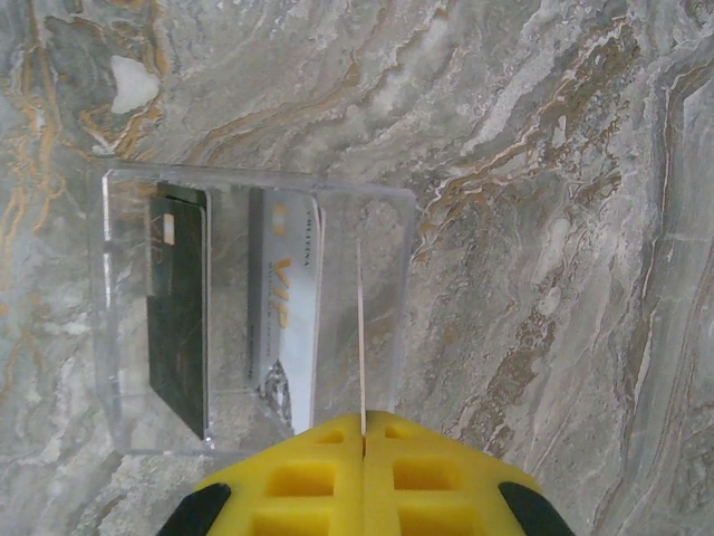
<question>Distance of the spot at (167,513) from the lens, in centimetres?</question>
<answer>21.7</answer>
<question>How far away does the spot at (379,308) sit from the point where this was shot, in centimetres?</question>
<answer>22.3</answer>
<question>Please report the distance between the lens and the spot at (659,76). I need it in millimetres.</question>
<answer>236</answer>
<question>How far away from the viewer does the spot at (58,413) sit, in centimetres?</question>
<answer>19.3</answer>
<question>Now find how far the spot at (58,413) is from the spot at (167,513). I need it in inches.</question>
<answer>2.9</answer>
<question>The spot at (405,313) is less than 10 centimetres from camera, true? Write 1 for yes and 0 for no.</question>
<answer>0</answer>
